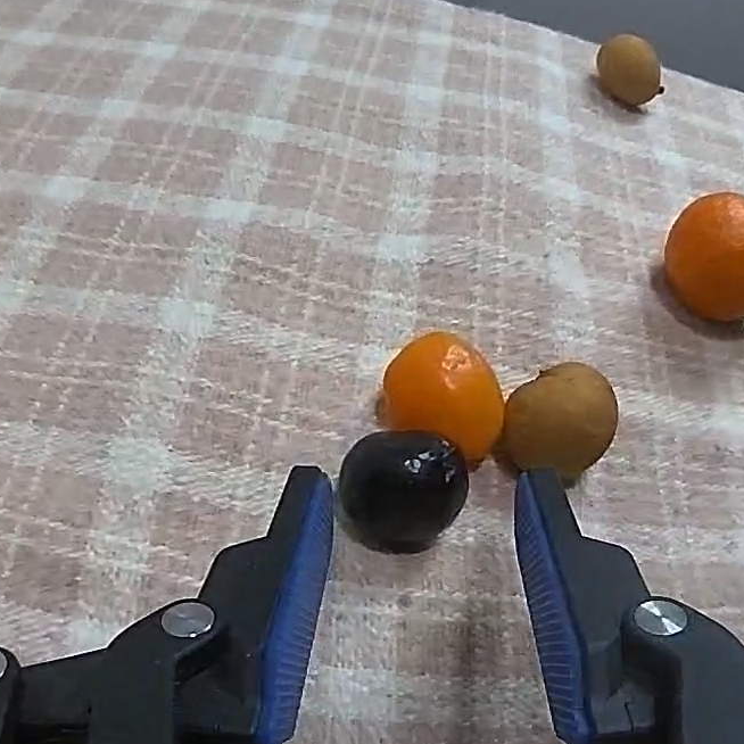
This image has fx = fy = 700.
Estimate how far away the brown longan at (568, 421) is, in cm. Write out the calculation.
Actual size ≈ 2.6 cm
Edge pixels: (506, 404), (616, 435)
Size in pixels = √((616 - 506)² + (435 - 404)²) = 114 px
Distance from the camera = focal length · actual size / size in pixels = 700 · 2.6 / 114 = 16.0 cm
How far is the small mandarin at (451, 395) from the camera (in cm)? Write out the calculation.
Actual size ≈ 2.8 cm
Edge pixels: (388, 363), (503, 421)
Size in pixels = √((503 - 388)² + (421 - 363)²) = 129 px
Distance from the camera = focal length · actual size / size in pixels = 700 · 2.8 / 129 = 15.2 cm
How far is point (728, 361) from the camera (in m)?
0.194
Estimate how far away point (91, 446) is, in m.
0.131
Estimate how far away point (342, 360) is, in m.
0.163
